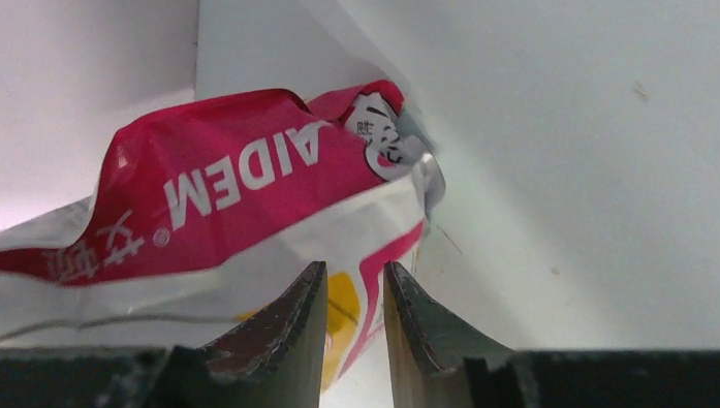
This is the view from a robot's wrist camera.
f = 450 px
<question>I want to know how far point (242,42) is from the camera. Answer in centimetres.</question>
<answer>38.5 cm</answer>
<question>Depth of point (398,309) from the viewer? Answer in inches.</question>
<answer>3.9 in</answer>
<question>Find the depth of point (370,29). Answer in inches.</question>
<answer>10.3 in</answer>
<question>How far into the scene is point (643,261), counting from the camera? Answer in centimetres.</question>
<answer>19.1 cm</answer>
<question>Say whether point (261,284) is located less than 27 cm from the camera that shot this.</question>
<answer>Yep</answer>
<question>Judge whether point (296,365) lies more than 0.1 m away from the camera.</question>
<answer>Nope</answer>
